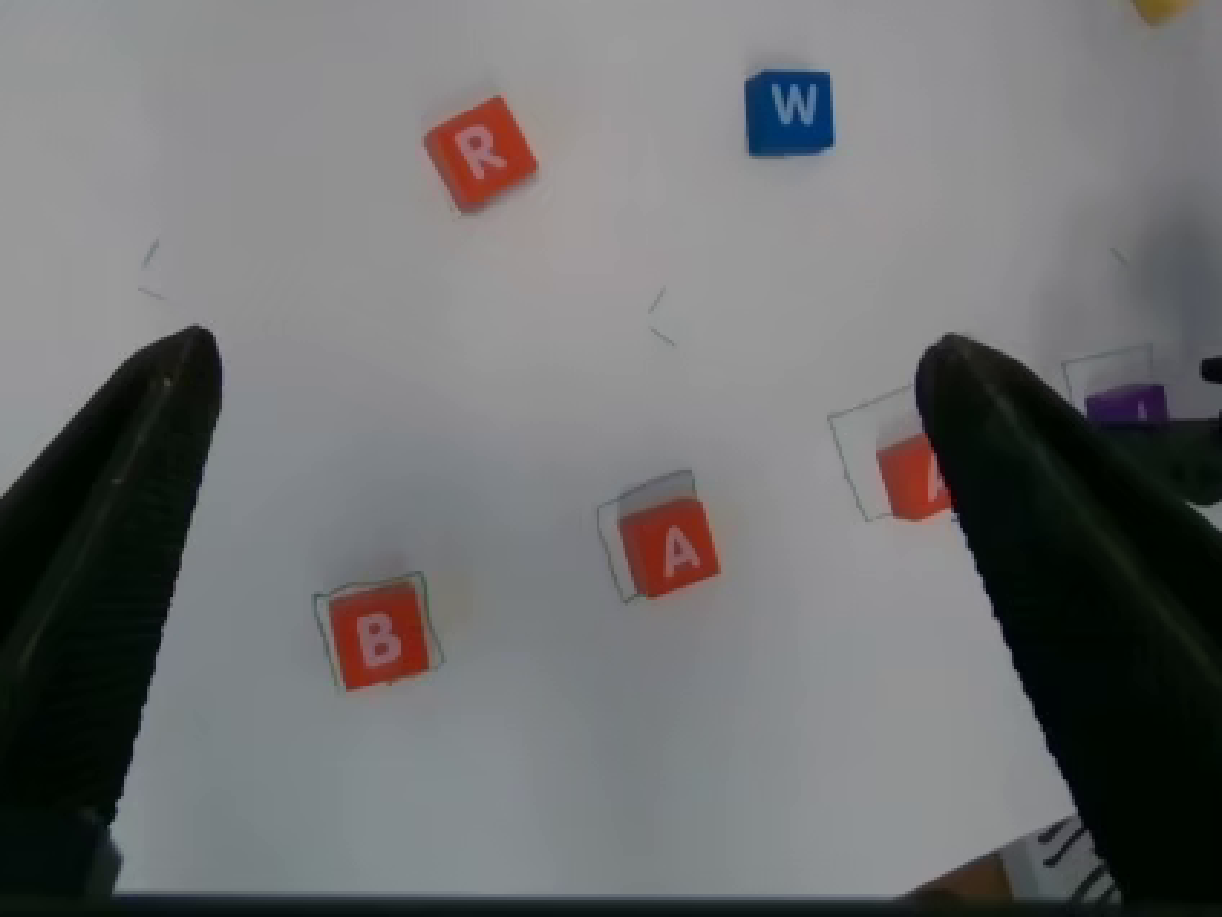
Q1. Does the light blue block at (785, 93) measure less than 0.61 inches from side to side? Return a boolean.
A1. False

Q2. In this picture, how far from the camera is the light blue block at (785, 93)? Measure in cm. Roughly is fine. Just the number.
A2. 36

